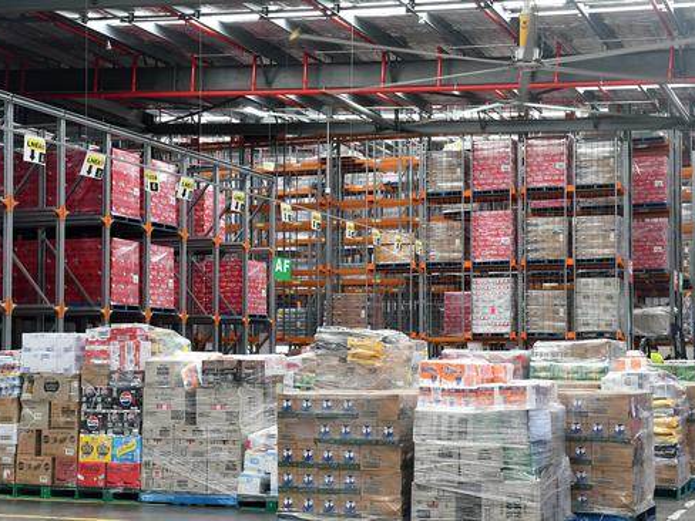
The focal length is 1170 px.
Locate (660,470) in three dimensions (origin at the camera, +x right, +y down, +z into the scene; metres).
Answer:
(3.24, 2.18, 12.19)

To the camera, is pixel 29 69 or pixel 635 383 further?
pixel 29 69

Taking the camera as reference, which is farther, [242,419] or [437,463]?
[242,419]

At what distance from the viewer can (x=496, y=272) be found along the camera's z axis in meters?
23.9

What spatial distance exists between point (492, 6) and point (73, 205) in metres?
7.84

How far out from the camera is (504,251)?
23.2 meters

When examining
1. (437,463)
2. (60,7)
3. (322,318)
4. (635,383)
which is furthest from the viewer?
(322,318)

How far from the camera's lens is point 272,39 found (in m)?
22.1

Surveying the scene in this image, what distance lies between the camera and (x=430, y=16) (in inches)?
811

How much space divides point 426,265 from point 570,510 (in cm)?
1454

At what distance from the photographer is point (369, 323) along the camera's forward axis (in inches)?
1040

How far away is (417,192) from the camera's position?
2710 centimetres

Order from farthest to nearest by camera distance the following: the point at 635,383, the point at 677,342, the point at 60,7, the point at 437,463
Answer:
the point at 677,342 → the point at 60,7 → the point at 635,383 → the point at 437,463

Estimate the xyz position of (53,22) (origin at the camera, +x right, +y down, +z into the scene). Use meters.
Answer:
(-5.32, -4.31, 21.12)

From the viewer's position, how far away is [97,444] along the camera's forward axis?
11.5m

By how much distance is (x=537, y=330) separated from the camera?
22.8 metres

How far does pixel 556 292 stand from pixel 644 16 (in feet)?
18.0

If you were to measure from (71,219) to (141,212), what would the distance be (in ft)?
5.58

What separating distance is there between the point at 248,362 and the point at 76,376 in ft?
5.97

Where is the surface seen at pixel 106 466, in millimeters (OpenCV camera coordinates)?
(-2365, 2016, 11454)

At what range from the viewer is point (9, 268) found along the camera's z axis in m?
17.6

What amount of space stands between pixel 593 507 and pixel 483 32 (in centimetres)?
1317

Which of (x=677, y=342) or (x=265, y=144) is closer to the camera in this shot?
(x=677, y=342)
